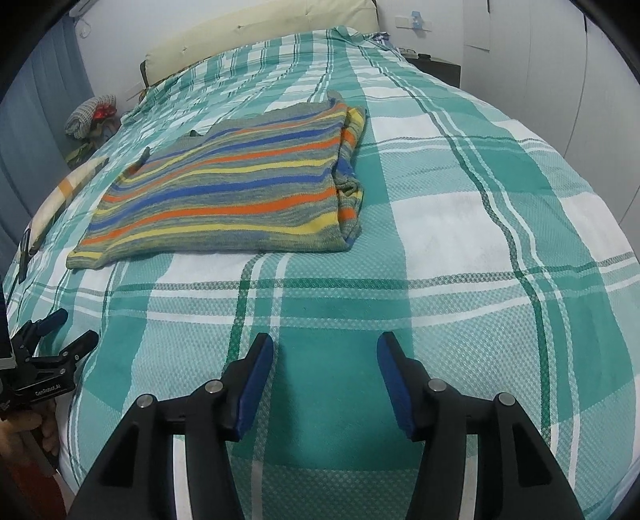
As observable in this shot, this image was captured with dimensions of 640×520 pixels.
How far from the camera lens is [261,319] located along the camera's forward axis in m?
0.130

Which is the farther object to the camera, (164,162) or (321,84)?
(321,84)

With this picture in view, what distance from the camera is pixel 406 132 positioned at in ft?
0.751

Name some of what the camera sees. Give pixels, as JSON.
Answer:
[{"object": "dark nightstand", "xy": [440, 68]}]

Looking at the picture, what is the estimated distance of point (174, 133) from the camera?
16.63 inches

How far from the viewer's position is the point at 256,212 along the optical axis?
7.24 inches

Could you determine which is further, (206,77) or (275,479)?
(206,77)

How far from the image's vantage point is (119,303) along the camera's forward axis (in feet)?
0.494

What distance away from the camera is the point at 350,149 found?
0.213m

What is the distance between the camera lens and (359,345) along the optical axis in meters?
0.115

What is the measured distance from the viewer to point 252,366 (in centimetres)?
8.8

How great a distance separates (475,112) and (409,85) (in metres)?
0.199

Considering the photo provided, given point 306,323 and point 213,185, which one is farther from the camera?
point 213,185

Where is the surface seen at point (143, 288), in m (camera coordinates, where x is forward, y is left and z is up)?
(0.156, 0.141, -0.010)

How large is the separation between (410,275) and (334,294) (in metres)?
0.044

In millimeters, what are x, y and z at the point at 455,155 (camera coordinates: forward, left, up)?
(192, -127, 115)

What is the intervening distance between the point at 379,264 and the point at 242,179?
6.18 inches

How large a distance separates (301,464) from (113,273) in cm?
22.8
